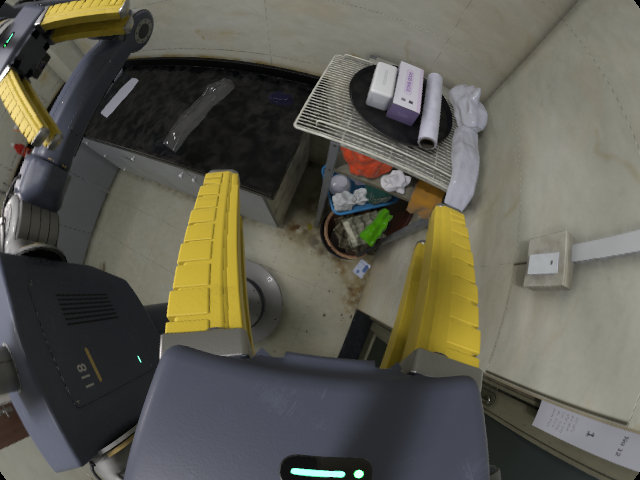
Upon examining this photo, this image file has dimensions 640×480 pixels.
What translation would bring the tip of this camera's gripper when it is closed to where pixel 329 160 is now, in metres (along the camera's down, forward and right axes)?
(-0.208, 0.500, 0.018)

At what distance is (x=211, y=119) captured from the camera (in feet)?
2.65

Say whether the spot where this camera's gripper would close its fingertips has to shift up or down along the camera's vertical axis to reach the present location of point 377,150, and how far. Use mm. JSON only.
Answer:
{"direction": "up", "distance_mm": 209}

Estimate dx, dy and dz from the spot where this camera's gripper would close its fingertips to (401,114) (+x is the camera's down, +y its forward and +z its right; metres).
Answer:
(-0.311, 0.391, 0.203)

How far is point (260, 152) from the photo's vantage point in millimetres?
796

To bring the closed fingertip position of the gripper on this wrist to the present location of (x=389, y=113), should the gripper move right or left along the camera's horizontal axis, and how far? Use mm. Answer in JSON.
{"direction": "right", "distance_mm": 174}

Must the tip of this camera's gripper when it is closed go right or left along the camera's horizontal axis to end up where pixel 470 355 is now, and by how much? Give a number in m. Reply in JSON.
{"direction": "right", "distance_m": 0.039}

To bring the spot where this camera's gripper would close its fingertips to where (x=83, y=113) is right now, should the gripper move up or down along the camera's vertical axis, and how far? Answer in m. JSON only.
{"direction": "up", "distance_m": 0.211}

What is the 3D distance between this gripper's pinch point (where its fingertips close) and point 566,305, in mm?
379

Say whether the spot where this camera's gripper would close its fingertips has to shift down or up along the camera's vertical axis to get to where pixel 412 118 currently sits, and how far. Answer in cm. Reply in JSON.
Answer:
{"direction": "up", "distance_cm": 30.1}

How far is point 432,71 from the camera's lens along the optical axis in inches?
23.54

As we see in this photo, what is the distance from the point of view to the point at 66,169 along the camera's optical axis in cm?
24.0

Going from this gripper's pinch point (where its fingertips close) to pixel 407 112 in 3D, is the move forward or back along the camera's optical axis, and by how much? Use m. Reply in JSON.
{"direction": "forward", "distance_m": 0.375}

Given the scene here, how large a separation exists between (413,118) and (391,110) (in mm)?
62

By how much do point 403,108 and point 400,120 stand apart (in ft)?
0.16

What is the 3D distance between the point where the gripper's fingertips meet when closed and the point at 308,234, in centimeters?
137.5

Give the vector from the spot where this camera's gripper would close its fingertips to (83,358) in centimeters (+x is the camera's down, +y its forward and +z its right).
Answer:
(17.2, 2.7, -32.1)

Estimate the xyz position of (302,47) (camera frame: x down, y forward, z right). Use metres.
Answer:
(-0.717, 0.684, -0.065)

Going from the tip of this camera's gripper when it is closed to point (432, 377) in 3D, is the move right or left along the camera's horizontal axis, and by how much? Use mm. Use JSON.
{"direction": "right", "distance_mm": 21}

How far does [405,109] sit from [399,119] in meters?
0.04
